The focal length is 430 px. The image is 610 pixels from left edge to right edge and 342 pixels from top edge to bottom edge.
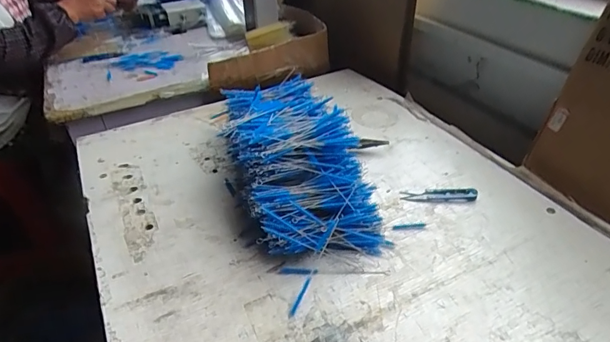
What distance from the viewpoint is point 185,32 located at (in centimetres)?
129.2

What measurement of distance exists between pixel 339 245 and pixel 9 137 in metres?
1.077

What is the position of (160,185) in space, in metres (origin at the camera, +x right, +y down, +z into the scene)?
(-0.223, 0.023, 0.675)

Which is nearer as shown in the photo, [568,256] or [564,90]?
[568,256]

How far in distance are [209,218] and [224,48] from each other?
59.9 centimetres

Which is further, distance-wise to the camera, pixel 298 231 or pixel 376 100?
pixel 376 100

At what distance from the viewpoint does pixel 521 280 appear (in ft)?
1.632

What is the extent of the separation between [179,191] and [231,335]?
11.03 inches

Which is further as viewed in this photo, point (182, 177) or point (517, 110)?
point (517, 110)

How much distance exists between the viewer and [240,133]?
0.589 m

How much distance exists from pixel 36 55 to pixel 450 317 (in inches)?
41.97

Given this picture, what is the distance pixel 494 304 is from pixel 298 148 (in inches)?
11.60

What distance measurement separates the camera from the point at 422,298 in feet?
1.575

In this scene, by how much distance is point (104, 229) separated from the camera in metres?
0.598

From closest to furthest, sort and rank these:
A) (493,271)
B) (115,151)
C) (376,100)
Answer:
(493,271) → (115,151) → (376,100)

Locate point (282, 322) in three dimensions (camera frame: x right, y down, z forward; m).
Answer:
(-0.024, 0.161, 0.460)

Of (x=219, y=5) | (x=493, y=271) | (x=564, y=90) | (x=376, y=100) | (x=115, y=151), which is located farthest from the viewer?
(x=219, y=5)

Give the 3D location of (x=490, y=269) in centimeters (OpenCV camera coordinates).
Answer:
(21.9, 11.6, 51.2)

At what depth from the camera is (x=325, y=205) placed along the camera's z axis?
533 millimetres

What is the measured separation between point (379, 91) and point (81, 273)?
0.968 meters

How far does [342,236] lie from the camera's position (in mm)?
529

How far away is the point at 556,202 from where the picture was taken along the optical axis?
0.603 meters

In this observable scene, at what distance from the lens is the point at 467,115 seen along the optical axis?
0.903 meters
